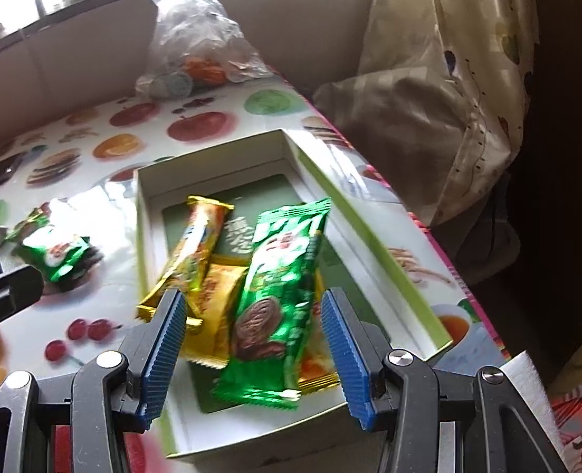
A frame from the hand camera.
Depth to the surface at 215,92, please. It's 48.0 centimetres away.
Need to know the nearer one: the surface at 93,8 or the surface at 508,259. The surface at 93,8 is nearer.
From where the camera stands, is the surface at 427,151 or the surface at 293,270 closer? The surface at 293,270, I think.
